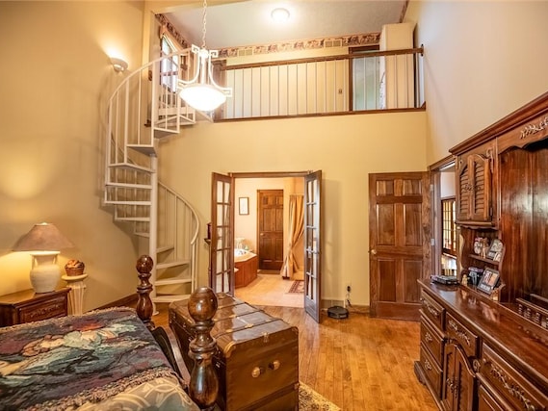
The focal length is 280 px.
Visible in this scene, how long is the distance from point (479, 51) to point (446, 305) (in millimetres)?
2108

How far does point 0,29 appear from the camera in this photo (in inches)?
106

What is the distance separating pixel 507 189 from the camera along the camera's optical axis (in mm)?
1698

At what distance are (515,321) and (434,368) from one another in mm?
816

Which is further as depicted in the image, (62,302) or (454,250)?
(454,250)

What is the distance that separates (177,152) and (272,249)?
351cm

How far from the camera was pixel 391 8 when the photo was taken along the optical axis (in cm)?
484

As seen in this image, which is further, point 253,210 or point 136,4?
point 253,210

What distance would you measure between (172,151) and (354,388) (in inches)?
162

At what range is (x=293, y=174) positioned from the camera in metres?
4.29

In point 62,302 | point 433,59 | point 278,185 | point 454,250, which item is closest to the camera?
point 62,302

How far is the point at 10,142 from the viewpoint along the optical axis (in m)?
2.78

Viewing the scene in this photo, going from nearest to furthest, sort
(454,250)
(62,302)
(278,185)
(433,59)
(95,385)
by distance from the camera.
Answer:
1. (95,385)
2. (62,302)
3. (433,59)
4. (454,250)
5. (278,185)

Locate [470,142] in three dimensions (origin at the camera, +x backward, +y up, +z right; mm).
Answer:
(-2057, 467, 1470)

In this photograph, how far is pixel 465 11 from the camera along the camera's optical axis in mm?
2561

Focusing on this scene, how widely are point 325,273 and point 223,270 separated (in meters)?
1.52

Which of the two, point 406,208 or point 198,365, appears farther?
point 406,208

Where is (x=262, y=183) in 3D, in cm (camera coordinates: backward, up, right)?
(-730, 57, -29)

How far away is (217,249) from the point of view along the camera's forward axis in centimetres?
401

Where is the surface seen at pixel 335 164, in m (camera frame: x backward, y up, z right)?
(-4.18, 0.62, 0.93)

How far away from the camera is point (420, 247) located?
3709 millimetres

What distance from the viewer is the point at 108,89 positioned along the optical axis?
400 centimetres

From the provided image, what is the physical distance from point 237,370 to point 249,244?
569cm
